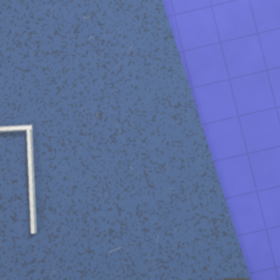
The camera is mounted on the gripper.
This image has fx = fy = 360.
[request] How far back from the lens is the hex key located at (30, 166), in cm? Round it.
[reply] Roughly 21 centimeters.
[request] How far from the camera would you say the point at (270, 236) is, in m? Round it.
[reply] Roughly 0.21 meters.
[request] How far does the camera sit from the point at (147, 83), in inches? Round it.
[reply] Roughly 8 inches.
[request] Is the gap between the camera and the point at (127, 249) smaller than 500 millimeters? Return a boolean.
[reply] True
